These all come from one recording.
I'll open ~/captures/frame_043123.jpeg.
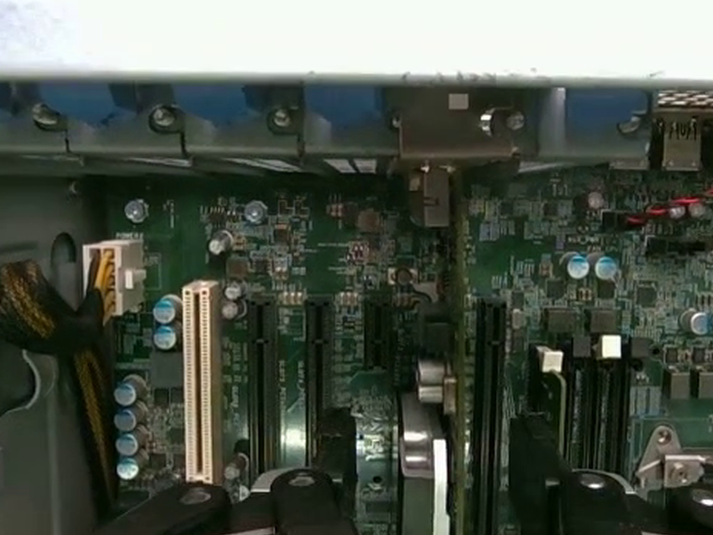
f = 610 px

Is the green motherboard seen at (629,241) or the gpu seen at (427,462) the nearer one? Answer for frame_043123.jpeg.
the gpu
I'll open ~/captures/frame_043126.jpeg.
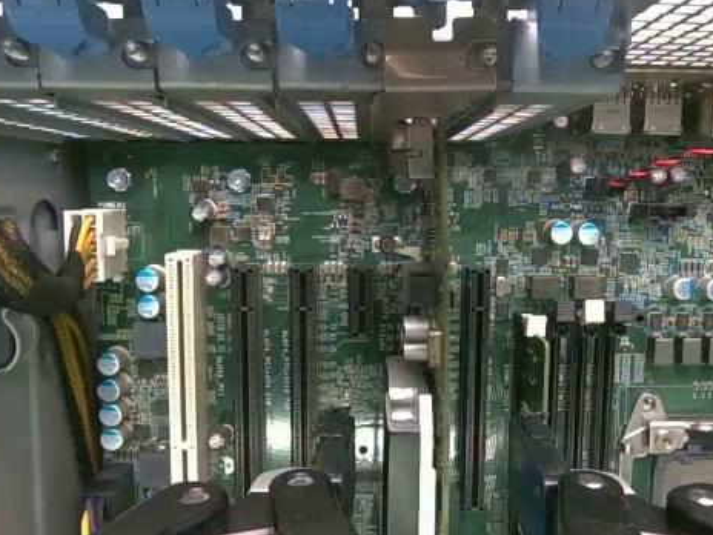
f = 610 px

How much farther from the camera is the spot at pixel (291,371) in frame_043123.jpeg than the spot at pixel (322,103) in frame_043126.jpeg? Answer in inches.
4.0 inches
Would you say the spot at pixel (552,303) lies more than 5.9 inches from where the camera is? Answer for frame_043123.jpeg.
yep
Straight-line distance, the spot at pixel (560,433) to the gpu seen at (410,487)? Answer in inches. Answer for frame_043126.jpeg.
3.8 inches
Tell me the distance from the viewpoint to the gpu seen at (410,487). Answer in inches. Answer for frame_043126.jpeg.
6.0 inches
